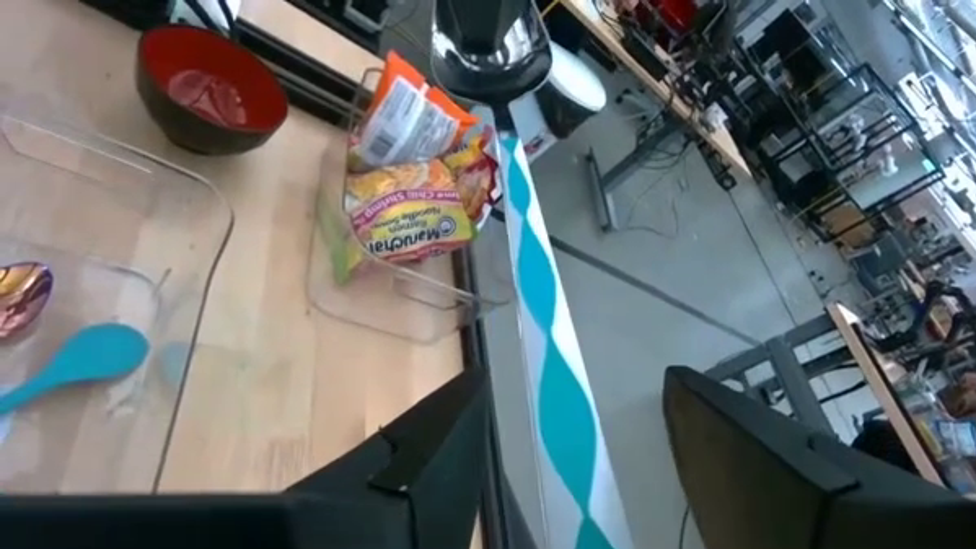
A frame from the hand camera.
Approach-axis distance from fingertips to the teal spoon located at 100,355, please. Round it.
About 19 cm, forward only.
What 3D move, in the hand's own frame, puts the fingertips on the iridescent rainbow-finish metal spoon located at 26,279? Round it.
Go 31 cm left, 4 cm down and 20 cm forward.
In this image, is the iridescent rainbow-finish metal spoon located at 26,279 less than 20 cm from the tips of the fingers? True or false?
false
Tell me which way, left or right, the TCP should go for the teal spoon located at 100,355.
For the teal spoon located at 100,355, it's left.
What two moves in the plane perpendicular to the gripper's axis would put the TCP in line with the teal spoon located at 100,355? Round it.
The in-plane displacement from the gripper axis to the teal spoon located at 100,355 amounts to 27 cm left and 9 cm down.
